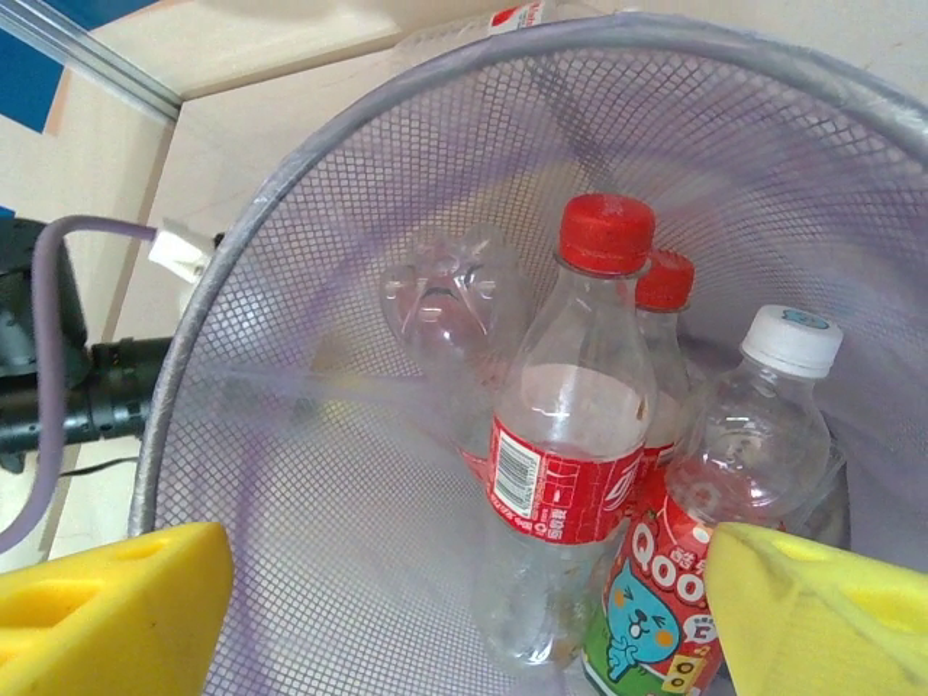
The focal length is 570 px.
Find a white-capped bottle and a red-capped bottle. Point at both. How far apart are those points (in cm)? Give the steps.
White-capped bottle: pixel (761, 437), depth: about 21.4 cm
Red-capped bottle: pixel (572, 437), depth: about 20.2 cm
Offset across the image: about 7.5 cm
Depth offset = 21.4 - 20.2 = 1.2 cm
Total distance = sqrt(offset across the image^2 + depth offset^2) = sqrt(7.5^2 + 1.2^2) = 7.6 cm
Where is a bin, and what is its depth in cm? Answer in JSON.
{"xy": [290, 437], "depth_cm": 25.3}
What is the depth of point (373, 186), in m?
0.216
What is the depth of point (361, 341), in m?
0.272
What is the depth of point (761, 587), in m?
0.078
